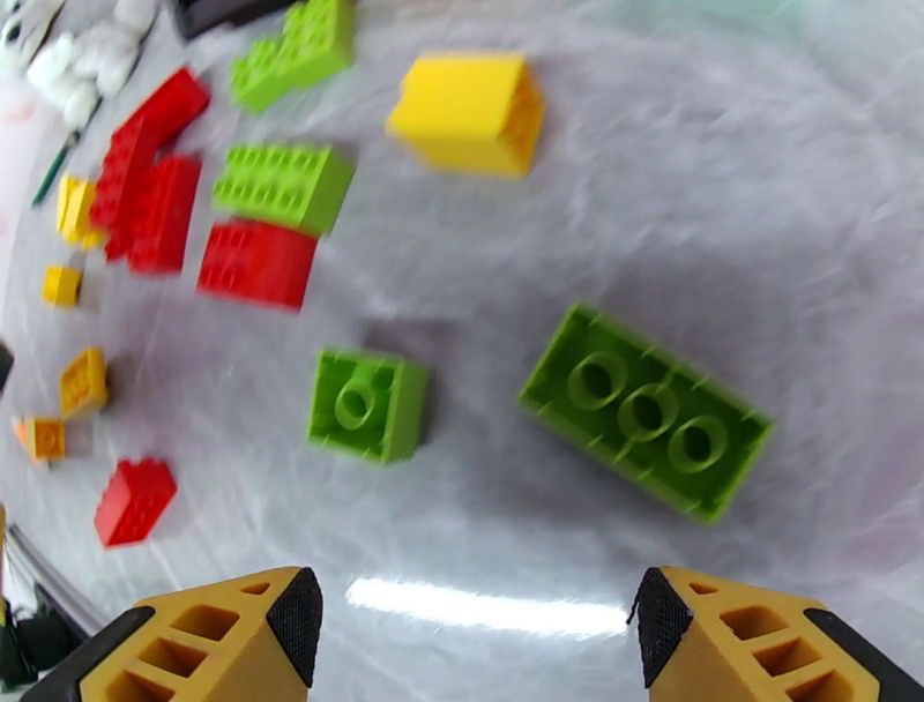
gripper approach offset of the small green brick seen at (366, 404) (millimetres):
72
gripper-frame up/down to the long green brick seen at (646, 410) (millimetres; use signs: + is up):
16
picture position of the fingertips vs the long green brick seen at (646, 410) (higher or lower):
lower
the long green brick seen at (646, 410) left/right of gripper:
right
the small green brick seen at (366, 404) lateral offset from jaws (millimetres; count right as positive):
-37
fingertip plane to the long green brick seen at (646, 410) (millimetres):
44
